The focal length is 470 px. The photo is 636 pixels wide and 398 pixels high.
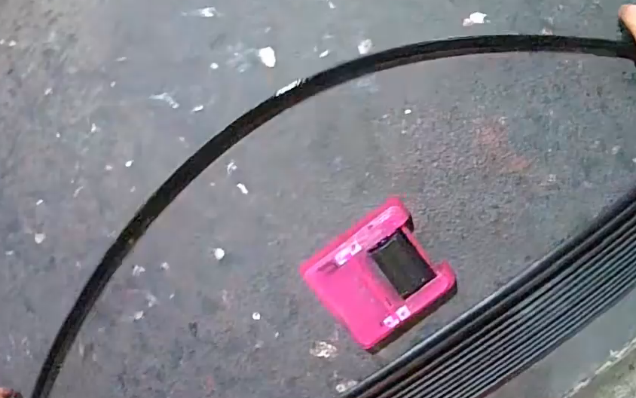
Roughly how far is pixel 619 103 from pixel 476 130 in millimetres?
165

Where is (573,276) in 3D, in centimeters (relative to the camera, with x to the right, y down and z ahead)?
(25.3, 7.2, 40.7)

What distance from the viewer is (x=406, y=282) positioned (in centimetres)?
40.1

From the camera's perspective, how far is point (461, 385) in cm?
41.7

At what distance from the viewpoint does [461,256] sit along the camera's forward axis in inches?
16.79

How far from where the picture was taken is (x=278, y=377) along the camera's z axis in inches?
17.41

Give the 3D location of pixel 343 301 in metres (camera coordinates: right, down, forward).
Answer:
(0.023, 0.091, 0.407)

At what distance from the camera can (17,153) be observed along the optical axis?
47.0 cm

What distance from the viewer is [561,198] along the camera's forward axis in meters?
0.412

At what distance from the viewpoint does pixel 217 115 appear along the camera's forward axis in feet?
1.458

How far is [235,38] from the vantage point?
44.6 cm

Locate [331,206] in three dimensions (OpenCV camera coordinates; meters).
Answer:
(0.013, 0.007, 0.437)

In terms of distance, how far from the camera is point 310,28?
43.8cm

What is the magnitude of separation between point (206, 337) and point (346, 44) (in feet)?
1.059
